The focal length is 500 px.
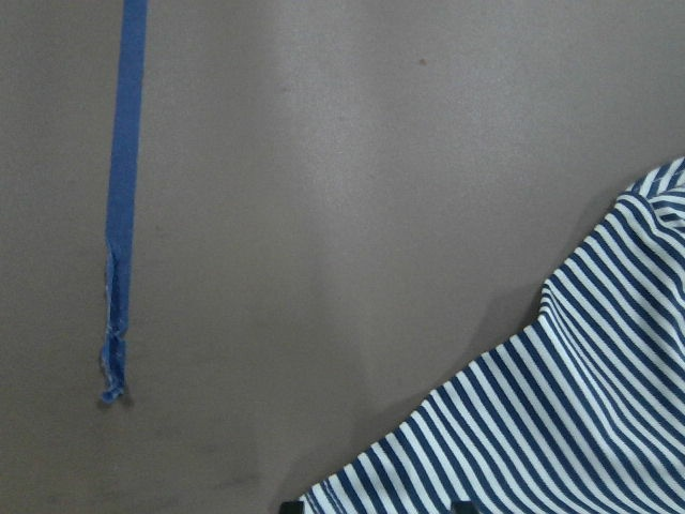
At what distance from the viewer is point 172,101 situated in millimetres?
201

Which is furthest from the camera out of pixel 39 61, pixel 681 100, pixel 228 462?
pixel 681 100

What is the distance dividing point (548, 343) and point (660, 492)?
0.07 m

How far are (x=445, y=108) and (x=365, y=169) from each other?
46 mm

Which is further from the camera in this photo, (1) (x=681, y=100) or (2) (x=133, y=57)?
(1) (x=681, y=100)

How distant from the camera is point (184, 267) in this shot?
18.9 centimetres

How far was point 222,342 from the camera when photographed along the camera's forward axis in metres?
0.18

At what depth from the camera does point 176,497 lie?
0.17m

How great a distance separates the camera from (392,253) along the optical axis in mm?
199

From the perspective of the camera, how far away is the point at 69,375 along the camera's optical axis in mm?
177

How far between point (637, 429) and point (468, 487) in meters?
0.07

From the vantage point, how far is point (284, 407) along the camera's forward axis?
0.601ft

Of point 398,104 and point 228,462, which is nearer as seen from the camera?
point 228,462

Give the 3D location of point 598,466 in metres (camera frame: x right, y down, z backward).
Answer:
(0.096, 0.077, -0.186)

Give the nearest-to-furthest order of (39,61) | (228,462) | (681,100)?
(228,462)
(39,61)
(681,100)

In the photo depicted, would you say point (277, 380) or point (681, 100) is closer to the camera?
point (277, 380)

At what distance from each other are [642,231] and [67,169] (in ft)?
0.76

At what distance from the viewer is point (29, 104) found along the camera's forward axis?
19.4 cm

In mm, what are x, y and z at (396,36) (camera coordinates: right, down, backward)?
(23, -98, -218)

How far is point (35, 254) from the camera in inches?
7.22

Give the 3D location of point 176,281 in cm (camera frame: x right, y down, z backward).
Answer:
(-6.3, 0.8, -18.7)

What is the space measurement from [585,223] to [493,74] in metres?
0.08

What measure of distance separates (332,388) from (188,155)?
0.11 meters
